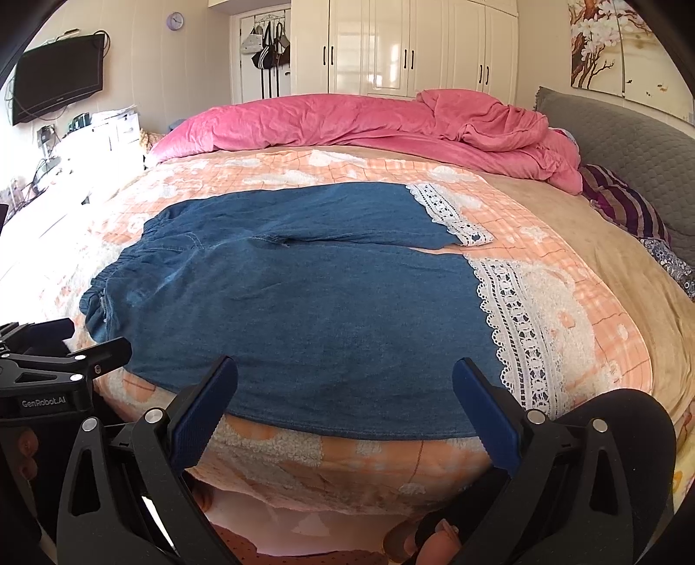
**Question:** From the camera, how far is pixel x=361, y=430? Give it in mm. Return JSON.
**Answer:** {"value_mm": 155}

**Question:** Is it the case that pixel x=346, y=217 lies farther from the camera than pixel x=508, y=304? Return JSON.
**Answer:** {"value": true}

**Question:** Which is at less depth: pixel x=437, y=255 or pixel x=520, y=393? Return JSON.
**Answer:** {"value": "pixel x=520, y=393"}

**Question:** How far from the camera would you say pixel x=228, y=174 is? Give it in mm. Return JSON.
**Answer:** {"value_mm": 569}

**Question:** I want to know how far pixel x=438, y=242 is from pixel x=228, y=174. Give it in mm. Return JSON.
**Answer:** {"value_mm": 521}

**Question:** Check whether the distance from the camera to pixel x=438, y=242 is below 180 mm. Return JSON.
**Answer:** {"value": false}

